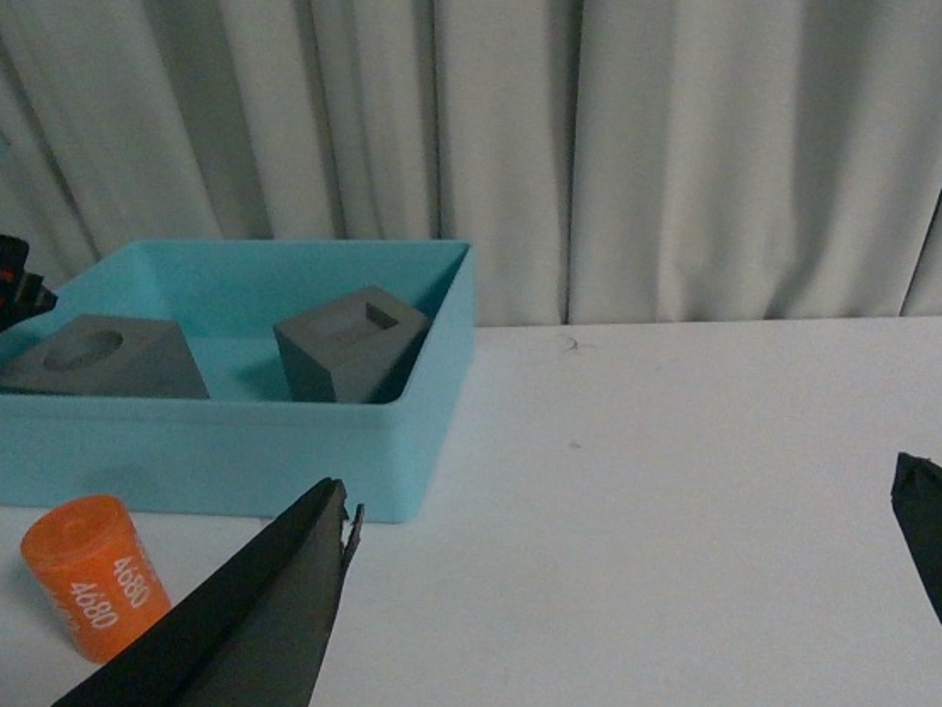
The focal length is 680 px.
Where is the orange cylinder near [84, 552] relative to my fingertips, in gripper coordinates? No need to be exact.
0.23 m left, 0.19 m down, 0.15 m forward
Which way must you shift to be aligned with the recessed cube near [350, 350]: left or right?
left
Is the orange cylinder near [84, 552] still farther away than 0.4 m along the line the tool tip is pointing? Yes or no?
no
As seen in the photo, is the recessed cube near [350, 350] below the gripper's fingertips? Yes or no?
no
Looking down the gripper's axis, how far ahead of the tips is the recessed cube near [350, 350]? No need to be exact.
0.33 m
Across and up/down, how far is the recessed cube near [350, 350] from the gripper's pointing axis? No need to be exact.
0.14 m left, 0.18 m down
